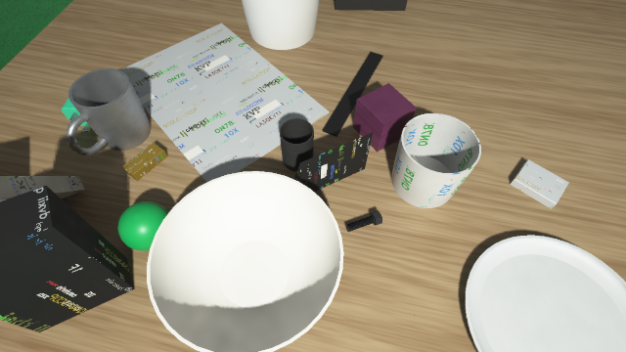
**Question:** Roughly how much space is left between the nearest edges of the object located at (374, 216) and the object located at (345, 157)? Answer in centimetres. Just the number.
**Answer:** 6.3

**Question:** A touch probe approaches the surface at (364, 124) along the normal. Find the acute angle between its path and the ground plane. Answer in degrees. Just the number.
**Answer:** 0

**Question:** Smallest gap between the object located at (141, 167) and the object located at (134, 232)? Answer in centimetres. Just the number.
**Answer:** 6.1

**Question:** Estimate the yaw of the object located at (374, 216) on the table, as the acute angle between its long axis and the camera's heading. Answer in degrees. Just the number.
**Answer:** 68

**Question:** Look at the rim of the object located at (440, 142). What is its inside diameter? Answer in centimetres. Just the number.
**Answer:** 8.7

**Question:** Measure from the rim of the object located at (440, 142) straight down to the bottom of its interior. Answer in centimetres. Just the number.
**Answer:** 7.8

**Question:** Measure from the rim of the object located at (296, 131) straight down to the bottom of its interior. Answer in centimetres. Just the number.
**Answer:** 5.5

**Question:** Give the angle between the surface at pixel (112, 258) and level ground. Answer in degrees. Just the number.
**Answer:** 90

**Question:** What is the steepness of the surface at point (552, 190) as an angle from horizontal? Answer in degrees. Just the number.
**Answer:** 0

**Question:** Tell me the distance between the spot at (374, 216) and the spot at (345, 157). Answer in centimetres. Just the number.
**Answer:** 8.0

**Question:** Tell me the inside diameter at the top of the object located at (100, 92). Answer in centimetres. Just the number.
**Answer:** 6.6

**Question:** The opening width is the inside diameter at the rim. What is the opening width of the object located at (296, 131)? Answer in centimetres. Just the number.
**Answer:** 4.1

